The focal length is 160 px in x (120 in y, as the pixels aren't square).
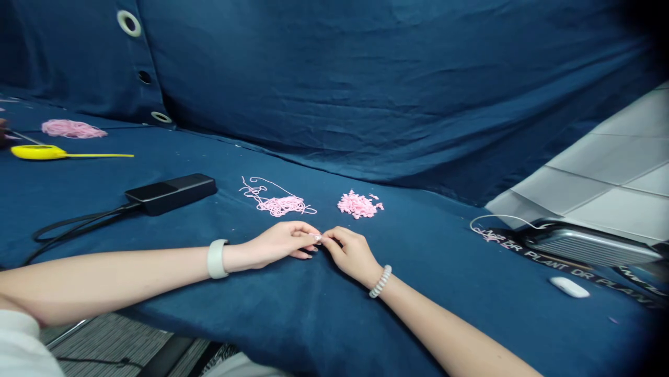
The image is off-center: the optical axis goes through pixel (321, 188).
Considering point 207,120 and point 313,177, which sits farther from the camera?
point 207,120

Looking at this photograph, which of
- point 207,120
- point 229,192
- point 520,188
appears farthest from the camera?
point 207,120

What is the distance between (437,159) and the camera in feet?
1.91

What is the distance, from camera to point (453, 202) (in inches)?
26.37

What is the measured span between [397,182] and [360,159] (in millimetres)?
194

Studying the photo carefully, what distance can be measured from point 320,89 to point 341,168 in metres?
0.35

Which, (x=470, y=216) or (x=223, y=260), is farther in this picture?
(x=470, y=216)

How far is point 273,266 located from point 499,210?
843mm

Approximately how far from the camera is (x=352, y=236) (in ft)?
0.88

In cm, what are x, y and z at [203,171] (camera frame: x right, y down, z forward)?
(-33.8, -6.5, 47.2)

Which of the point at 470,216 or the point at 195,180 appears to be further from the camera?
the point at 470,216

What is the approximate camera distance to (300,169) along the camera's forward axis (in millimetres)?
637

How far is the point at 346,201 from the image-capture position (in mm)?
470

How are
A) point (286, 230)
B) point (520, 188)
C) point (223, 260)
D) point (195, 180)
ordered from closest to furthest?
point (223, 260) → point (286, 230) → point (195, 180) → point (520, 188)

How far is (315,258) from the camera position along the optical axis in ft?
0.92

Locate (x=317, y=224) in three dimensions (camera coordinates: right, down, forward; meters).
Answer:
(-0.009, 0.108, 0.370)

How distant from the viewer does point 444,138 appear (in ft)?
1.75

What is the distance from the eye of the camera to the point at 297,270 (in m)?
0.26

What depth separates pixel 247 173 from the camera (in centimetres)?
51.6

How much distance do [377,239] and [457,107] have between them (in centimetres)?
55.5

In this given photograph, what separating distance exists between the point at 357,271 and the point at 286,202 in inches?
9.60

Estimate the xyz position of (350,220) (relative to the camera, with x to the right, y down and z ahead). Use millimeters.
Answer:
(73, 107, 411)

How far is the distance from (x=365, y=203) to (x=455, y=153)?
0.40m
